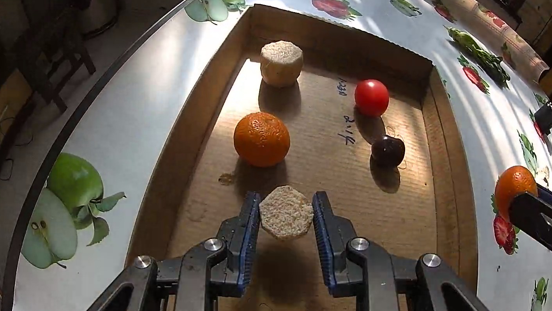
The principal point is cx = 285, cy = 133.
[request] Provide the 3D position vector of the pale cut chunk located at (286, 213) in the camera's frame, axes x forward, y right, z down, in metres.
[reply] (0.111, 0.000, 0.037)
